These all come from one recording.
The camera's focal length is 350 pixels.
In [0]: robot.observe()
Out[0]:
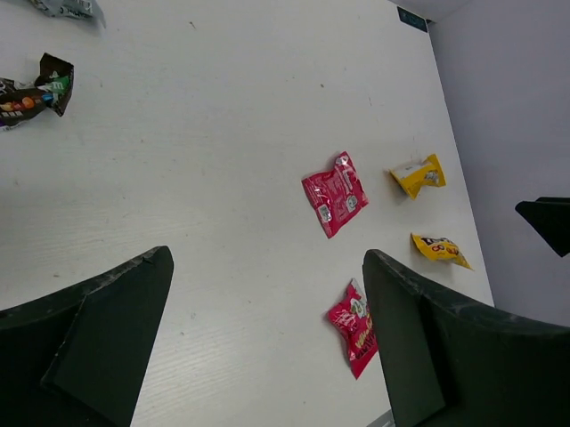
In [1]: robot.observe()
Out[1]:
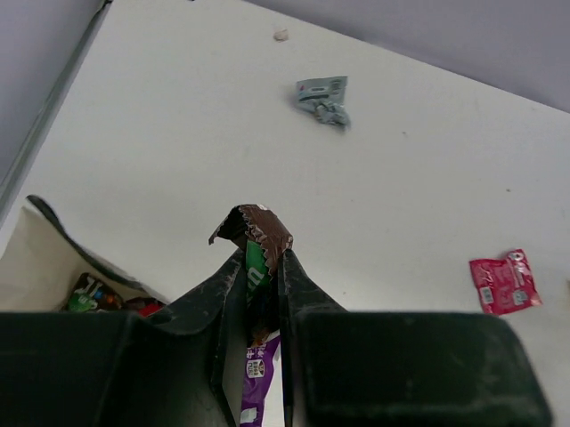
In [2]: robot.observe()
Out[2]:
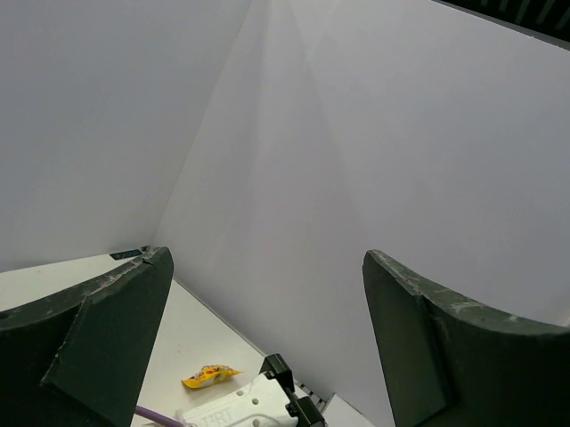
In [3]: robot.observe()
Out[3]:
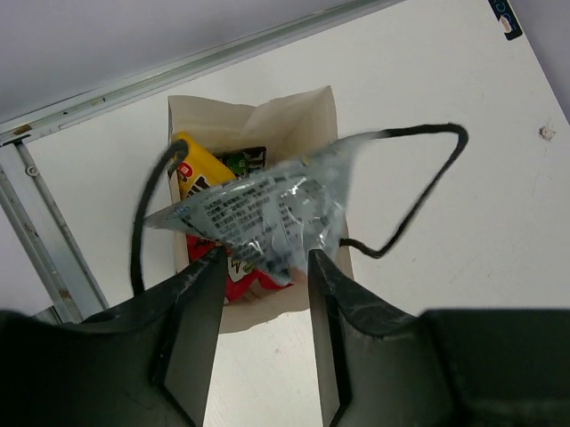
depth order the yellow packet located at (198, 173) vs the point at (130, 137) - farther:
The point at (130, 137).
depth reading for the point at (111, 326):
2.7 in.
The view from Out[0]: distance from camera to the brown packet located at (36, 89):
10.4 in.
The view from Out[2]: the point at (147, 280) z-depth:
4.9 in.
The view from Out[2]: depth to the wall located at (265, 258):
38.8 in.
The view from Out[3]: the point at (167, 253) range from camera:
15.1 in.
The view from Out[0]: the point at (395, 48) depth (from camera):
26.5 in.
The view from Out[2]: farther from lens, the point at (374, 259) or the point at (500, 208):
The point at (500, 208).
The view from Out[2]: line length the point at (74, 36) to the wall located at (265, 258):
26.2 in.
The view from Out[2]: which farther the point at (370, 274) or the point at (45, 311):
The point at (370, 274).
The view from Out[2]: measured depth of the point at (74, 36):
25.7 in.
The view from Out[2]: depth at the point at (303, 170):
35.8 in.
